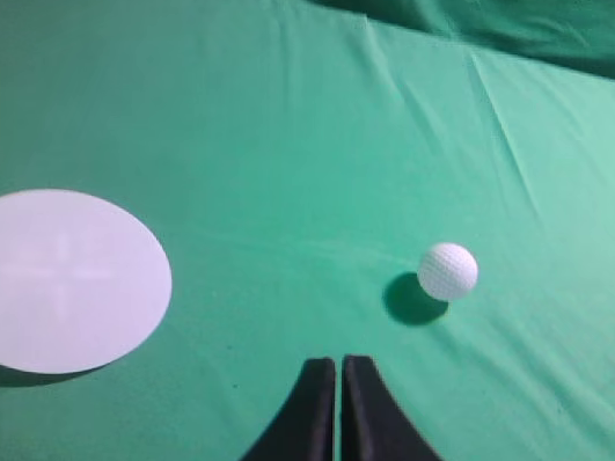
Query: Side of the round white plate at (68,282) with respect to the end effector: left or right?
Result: left
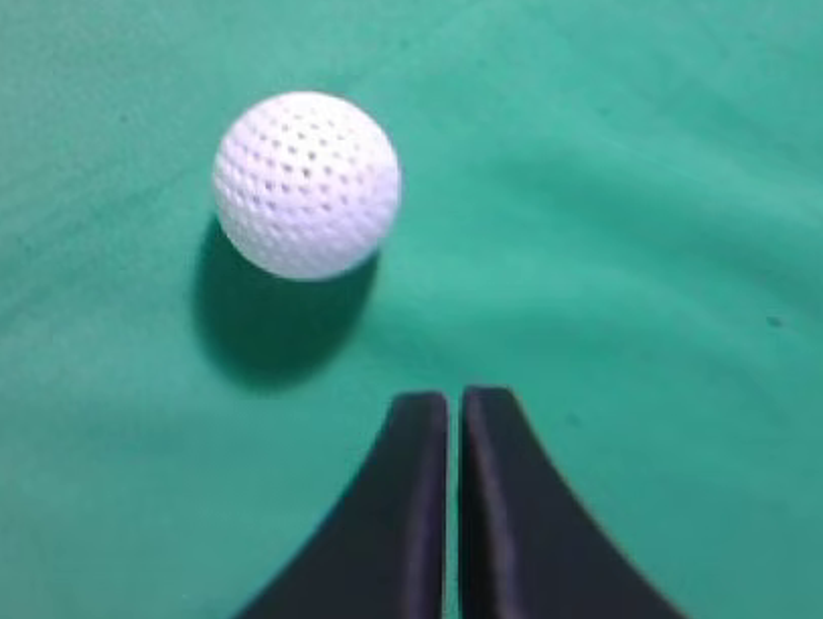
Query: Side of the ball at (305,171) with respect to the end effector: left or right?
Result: left
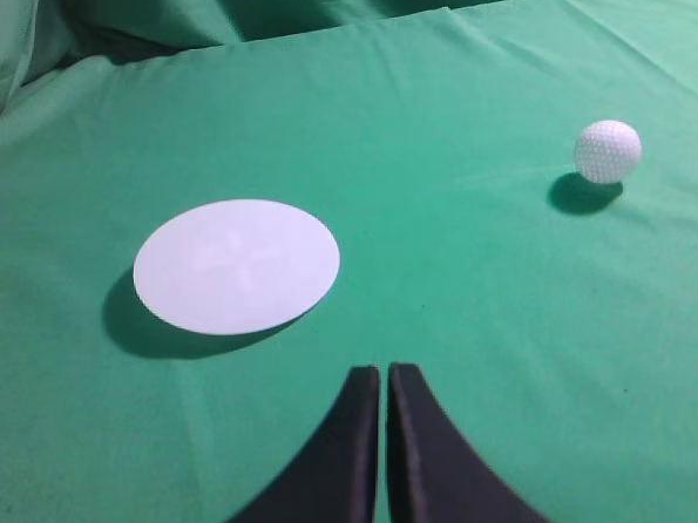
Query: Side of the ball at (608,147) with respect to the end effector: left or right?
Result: right
